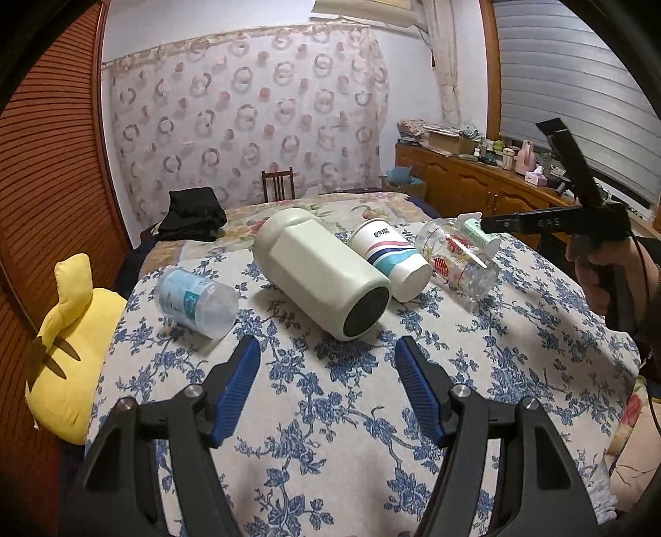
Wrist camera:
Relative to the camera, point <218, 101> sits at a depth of 1.4 meters.
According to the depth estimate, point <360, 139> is 1.9 meters from the camera.
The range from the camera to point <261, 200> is 2.0 meters.
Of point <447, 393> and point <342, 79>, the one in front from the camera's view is point <447, 393>.
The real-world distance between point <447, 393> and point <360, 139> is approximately 2.2 meters.
